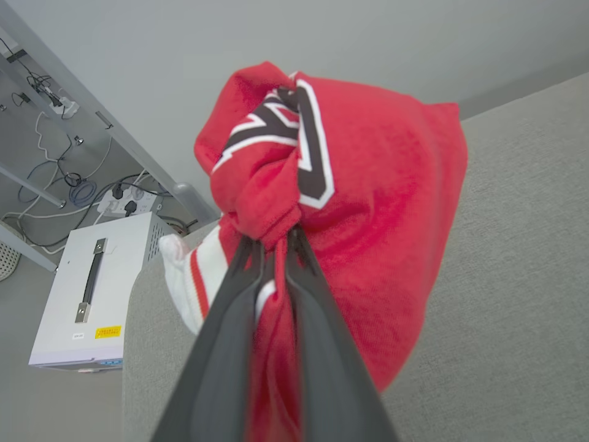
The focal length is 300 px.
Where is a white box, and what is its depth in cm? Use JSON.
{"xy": [97, 289], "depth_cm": 66.1}
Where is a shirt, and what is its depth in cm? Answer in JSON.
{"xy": [379, 245], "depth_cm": 9.9}
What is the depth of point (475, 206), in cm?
30.2
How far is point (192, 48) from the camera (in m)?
0.418
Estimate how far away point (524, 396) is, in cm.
21.5
